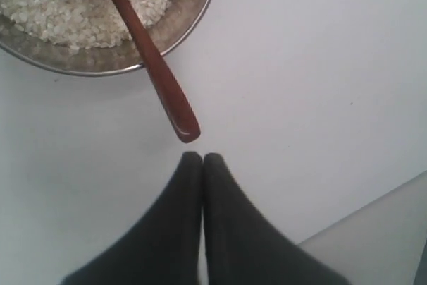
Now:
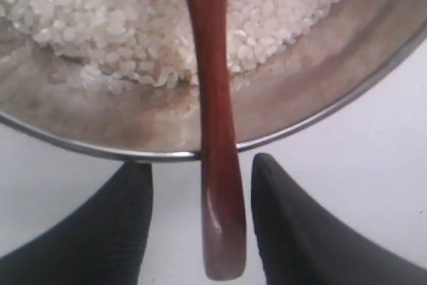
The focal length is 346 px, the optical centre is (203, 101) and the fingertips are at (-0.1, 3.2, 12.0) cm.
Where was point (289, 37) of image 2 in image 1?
out of view
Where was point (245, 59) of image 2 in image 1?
[152, 15]
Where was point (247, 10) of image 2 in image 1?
out of view
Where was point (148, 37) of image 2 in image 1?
[95, 19]
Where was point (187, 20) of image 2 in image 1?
[111, 4]
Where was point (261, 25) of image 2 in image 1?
out of view
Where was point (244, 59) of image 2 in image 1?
[152, 15]
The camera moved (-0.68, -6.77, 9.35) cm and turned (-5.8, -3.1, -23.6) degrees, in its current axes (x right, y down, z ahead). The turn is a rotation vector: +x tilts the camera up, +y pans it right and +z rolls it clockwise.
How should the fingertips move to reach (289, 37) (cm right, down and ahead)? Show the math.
Match in image 1: out of view, so can't triangulate
Depth ≈ 12.2 cm
Right of the camera = (x - centre x) * depth / focal length = (289 - 203) * 12.2 / 346 = 3.0 cm
Down from the camera = (y - centre y) * depth / focal length = (37 - 101) * 12.2 / 346 = -2.3 cm
From the fingertips = (right, down, depth) - fingertips = (3.0, -2.3, 12.2) - (-0.1, 3.2, 12.0) = (3.1, -5.5, 0.2) cm
Between the fingers? no
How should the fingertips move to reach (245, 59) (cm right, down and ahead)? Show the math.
Match in image 1: (152, 15)
Lens distortion: small
With the camera's turn undone = (152, 15) rotated by (5.8, 3.1, 23.6) degrees = (216, -32)
Shift in y = -32 - 59 = -91 px
Pixels from centre = -32 - 101 = -133 px
Depth = (focal length * move down - pixels from centre * move ahead) / shift = (346 * (-6.77) - (-133) * 9.35) / (-91) = (-2342.42 - (-1243.55)) / (-91) = -1098.87 / (-91) = 12.1 cm
Right of the camera = (x - centre x) * depth / focal length = (245 - 203) * 12.1 / 346 = 1.5 cm
Down from the camera = (y - centre y) * depth / focal length = (59 - 101) * 12.1 / 346 = -1.5 cm
From the fingertips = (right, down, depth) - fingertips = (1.5, -1.5, 12.1) - (-0.1, 3.2, 12.0) = (1.6, -4.7, 0.1) cm
Between the fingers? no
